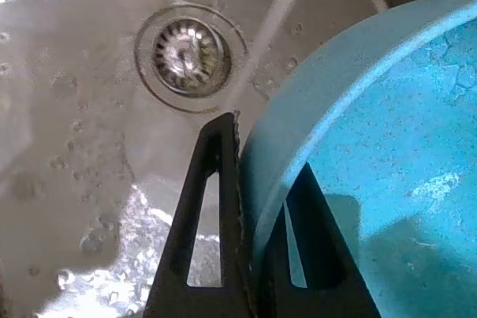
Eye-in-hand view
> Set the gripper width for the drain at [188, 47]: how wide is it?
98 mm
> How far away does the drain at [188, 47] sit from the point where this was shot?
517 mm
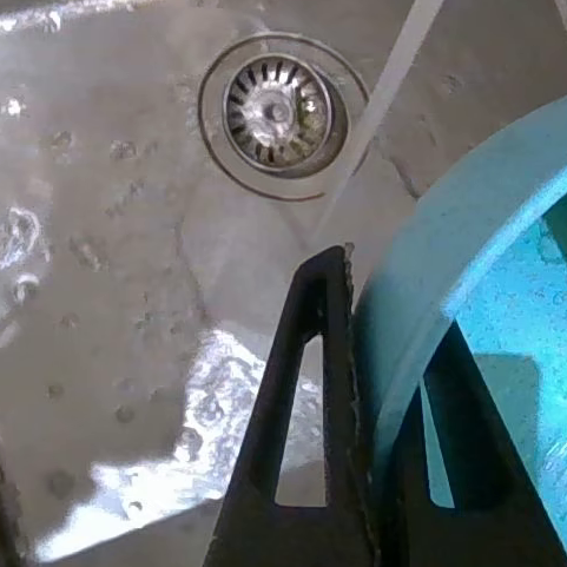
> Set the gripper width for the drain strainer at [282, 90]: how wide is it?
98 mm
> How far away does the drain strainer at [282, 90] sit from the point where this was shot?
505 mm
